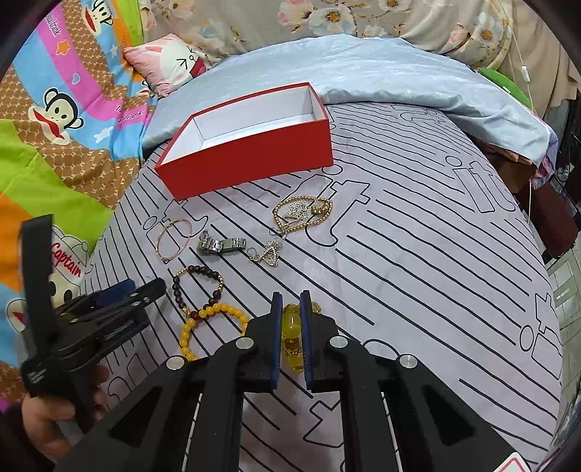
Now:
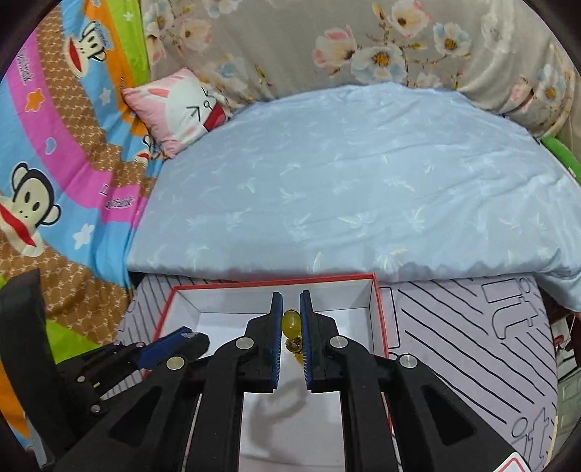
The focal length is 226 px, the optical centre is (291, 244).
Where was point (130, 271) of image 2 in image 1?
[144, 148]
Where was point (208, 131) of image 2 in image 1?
[193, 77]
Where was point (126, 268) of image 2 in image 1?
[142, 145]
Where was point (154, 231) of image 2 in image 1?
[164, 120]
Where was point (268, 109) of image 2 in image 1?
[242, 58]
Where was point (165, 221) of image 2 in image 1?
[173, 114]
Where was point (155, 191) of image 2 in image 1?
[158, 111]
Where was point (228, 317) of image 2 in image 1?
[224, 135]
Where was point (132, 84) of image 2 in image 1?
[131, 44]
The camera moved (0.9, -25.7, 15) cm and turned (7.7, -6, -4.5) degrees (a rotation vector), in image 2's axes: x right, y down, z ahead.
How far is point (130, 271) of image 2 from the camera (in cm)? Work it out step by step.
Match in image 1: (144, 148)
Lens distortion: too large to triangulate
Depth ≈ 35.5 cm
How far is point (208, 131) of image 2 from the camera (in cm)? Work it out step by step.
Match in image 1: (193, 77)
Lens distortion: too large to triangulate
Depth ≈ 74.6 cm
